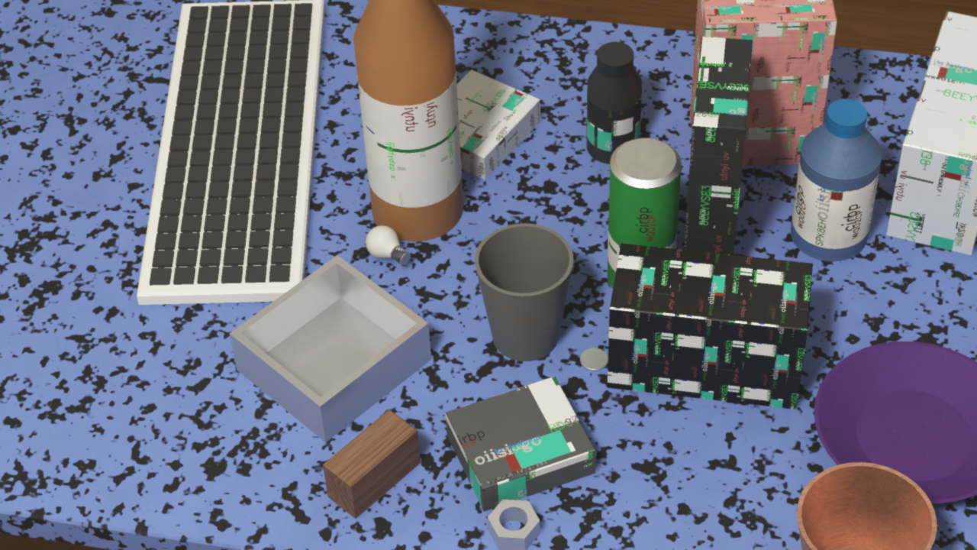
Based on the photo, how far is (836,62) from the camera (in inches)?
66.03

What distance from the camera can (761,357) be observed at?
54.36 inches

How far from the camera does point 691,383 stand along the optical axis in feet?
4.646

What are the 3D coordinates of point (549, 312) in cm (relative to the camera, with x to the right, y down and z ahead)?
(4.5, 2.8, 141.2)

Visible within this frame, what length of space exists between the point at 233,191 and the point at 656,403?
1.314 feet

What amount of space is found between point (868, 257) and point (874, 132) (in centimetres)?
14.7

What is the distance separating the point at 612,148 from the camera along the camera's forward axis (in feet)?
5.201

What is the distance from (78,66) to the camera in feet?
5.587

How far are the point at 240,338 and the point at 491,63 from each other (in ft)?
1.322

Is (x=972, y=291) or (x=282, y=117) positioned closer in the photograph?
(x=972, y=291)

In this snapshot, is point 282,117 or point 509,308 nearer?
point 509,308

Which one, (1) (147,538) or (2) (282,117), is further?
(2) (282,117)

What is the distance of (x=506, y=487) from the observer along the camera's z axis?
53.28 inches

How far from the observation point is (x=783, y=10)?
1484 millimetres

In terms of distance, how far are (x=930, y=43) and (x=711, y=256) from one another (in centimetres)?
152.8

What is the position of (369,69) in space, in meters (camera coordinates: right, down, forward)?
(-0.089, -0.154, 1.420)

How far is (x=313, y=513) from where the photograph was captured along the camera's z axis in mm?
1368
